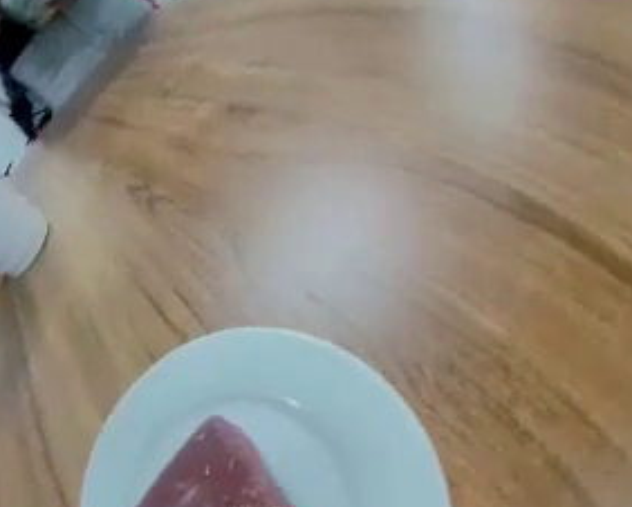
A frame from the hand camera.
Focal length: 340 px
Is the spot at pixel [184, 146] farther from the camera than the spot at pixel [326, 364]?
Yes
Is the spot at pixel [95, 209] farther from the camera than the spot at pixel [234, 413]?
Yes
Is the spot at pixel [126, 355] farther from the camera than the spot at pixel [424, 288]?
Yes
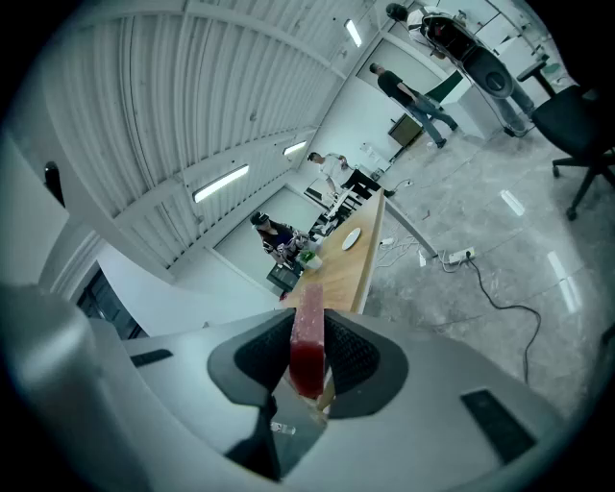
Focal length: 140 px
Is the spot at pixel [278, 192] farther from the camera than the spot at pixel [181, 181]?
Yes
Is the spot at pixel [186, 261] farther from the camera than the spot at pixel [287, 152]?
No
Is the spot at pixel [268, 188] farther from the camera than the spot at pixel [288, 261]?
Yes
